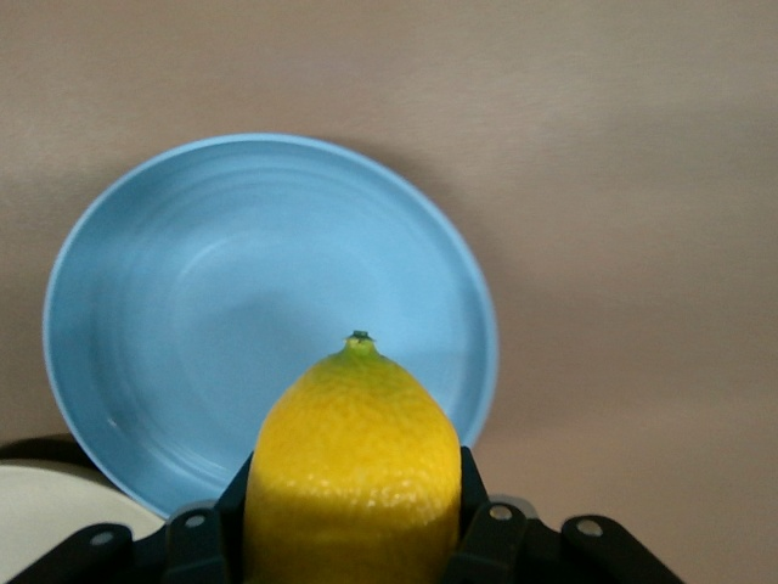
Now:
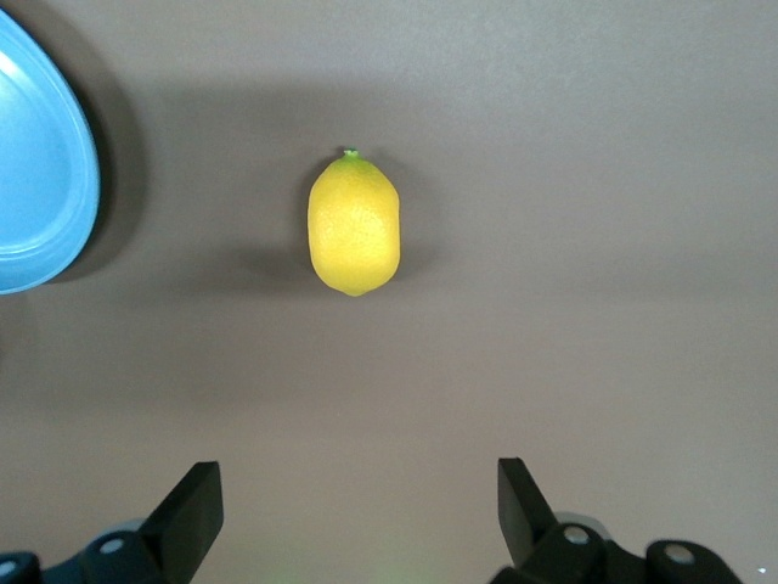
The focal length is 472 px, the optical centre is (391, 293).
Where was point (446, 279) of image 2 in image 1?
out of view
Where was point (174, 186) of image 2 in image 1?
[542, 374]
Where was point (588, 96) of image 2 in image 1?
out of view
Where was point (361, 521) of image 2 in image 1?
out of view
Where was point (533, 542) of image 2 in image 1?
on the gripper
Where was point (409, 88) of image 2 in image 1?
out of view
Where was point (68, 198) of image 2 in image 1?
hidden
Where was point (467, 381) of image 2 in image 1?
out of view
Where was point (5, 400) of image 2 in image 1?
out of view
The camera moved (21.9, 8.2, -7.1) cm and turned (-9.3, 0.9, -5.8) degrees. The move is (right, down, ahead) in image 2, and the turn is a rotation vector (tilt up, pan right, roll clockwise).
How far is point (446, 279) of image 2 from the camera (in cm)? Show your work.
Match in image 1: out of view, so can't triangulate
Estimated depth ≈ 35.2 cm
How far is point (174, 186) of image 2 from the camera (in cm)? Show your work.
Match in image 1: (542, 374)
Lens distortion: small
With the camera's turn undone = (542, 374) rotated by (9.3, -0.9, 5.8) degrees = (526, 311)
Shift in x = 526 − 174 = 352 px
Pixels from centre = 526 − 391 = 135 px
Depth = (focal length × move right − pixels from centre × move ahead) ÷ shift = (472 × 21.9 − 135 × (-7.1)) ÷ 352 = (10336.8 − (-958.5)) ÷ 352 = 11295.3 ÷ 352 = 32.1 cm
